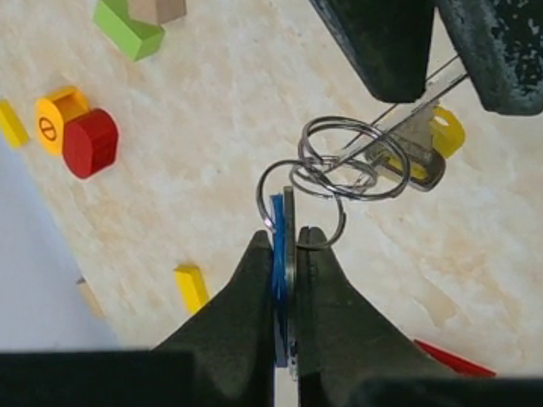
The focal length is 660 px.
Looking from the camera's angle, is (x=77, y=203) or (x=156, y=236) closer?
(x=156, y=236)

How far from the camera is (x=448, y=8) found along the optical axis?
97 millimetres

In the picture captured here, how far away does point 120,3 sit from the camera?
49.2cm

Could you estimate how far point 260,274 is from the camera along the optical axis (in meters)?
0.115

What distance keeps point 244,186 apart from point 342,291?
425 millimetres

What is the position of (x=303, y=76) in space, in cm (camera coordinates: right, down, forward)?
(2.2, -8.6, 43.8)

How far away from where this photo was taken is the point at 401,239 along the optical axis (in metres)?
0.456

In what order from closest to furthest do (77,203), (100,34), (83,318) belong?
(100,34) < (77,203) < (83,318)

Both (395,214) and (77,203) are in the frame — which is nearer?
(395,214)

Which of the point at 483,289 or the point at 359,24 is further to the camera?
the point at 483,289

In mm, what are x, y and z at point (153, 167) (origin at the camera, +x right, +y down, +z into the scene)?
(-106, -33, 591)

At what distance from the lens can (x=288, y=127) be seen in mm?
469

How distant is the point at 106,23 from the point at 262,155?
0.156m

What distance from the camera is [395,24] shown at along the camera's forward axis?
0.416 feet

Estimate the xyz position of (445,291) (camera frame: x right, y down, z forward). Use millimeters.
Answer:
(121, 60, 454)

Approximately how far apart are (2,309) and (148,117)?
1.068 feet

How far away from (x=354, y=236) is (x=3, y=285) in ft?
1.474

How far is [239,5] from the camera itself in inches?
17.37

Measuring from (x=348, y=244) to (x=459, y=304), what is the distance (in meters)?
0.090

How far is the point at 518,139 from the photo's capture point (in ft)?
1.200

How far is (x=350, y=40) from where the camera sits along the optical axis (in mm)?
123

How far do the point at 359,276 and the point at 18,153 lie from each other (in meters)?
0.437

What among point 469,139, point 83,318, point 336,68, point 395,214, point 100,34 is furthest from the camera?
point 83,318
